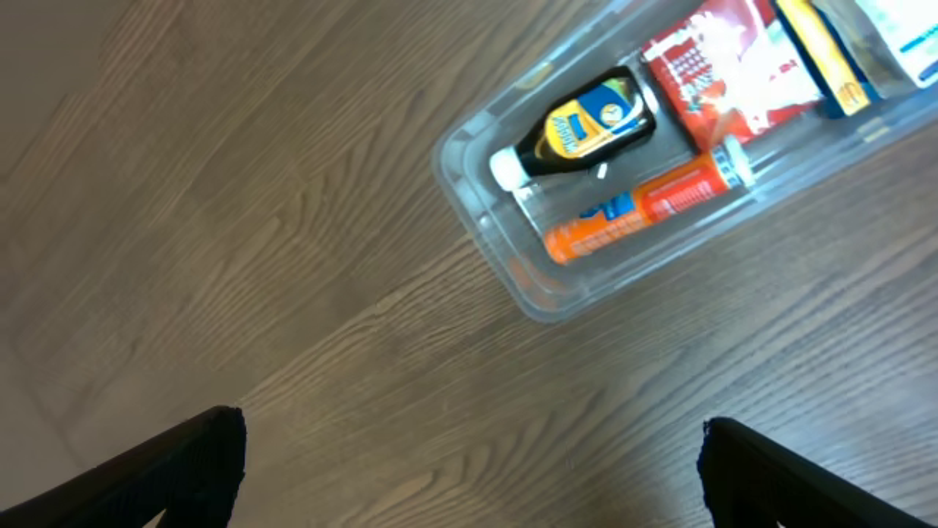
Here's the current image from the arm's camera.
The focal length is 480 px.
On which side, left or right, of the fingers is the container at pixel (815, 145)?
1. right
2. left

1

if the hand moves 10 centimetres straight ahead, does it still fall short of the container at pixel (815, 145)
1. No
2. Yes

2

